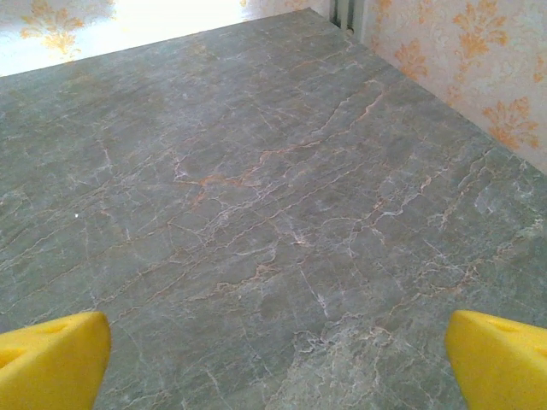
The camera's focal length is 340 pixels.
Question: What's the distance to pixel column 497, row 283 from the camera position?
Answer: Approx. 6.7 in.

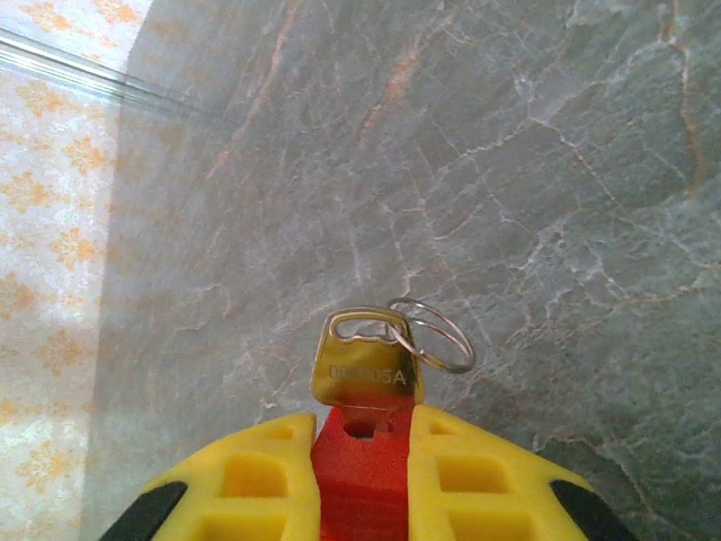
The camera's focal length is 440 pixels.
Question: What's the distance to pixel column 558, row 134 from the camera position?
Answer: Approx. 4.2 in.

